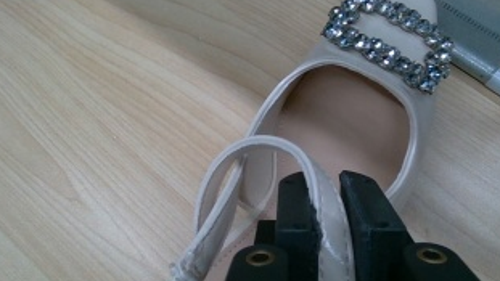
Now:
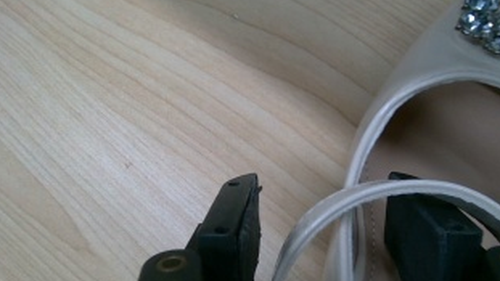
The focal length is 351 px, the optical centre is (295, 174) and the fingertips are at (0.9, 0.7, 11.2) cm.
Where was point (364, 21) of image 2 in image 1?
[287, 42]
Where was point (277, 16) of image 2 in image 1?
[228, 39]
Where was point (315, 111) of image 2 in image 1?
[252, 101]
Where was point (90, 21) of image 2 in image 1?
[96, 40]
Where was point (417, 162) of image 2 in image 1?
[310, 124]
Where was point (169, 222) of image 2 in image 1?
[142, 178]
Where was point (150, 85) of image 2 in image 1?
[135, 83]
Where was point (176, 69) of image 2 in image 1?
[155, 73]
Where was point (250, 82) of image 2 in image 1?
[207, 82]
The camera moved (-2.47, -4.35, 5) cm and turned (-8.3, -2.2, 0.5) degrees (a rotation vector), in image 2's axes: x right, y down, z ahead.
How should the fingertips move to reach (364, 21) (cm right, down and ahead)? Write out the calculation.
Match in image 1: (287, 42)
Lens distortion: small
With the camera's turn undone = (287, 42) rotated by (8.3, 2.2, -0.5) degrees = (299, -20)
Shift in x = 299 − 364 = -65 px
Pixels from centre = 299 − 295 = 4 px
Depth = (focal length × move right − pixels from centre × move ahead) / shift = (351 × (-2.47) − 4 × 5) / (-65) = (-866.97 − 20) / (-65) = -886.97 / (-65) = 13.6 cm
Right of the camera = (x − centre x) × depth / focal length = (364 − 295) × 13.6 / 351 = 2.7 cm
Down from the camera = (y − centre y) × depth / focal length = (21 − 174) × 13.6 / 351 = -5.9 cm
From the fingertips = (right, down, depth) − fingertips = (2.7, -5.9, 13.6) − (0.9, 0.7, 11.2) = (1.8, -6.6, 2.4) cm
Between the fingers? no
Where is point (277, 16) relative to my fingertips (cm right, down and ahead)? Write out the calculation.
Match in image 1: (228, 39)
Lens distortion: small
With the camera's turn undone = (228, 39) rotated by (8.3, 2.2, -0.5) degrees = (236, -21)
Shift in x = 236 − 277 = -41 px
Pixels from centre = 236 − 295 = -59 px
Depth = (focal length × move right − pixels from centre × move ahead) / shift = (351 × (-2.47) − (-59) × 5) / (-41) = (-866.97 − (-295)) / (-41) = -571.97 / (-41) = 14.0 cm
Right of the camera = (x − centre x) × depth / focal length = (277 − 295) × 14.0 / 351 = -0.7 cm
Down from the camera = (y − centre y) × depth / focal length = (16 − 174) × 14.0 / 351 = -6.3 cm
From the fingertips = (right, down, depth) − fingertips = (-0.7, -6.3, 14.0) − (0.9, 0.7, 11.2) = (-1.6, -7.0, 2.8) cm
Between the fingers? no
